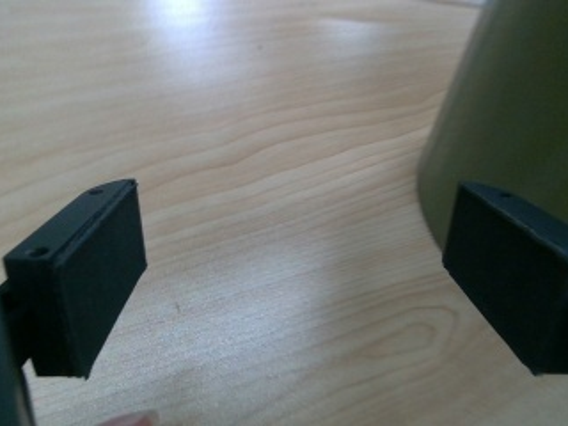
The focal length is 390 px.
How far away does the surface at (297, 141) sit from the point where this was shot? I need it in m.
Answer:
about 0.218 meters
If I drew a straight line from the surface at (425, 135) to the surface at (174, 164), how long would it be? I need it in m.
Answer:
about 0.146 meters
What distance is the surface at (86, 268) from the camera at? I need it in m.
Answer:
about 0.072 meters
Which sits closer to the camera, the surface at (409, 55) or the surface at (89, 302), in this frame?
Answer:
the surface at (89, 302)
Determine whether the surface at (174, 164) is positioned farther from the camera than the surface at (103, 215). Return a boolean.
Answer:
true
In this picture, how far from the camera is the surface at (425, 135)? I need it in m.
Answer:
about 0.232 meters
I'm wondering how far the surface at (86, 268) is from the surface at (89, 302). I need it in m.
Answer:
about 0.007 meters
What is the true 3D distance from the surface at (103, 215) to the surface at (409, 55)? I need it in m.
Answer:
about 0.267 meters
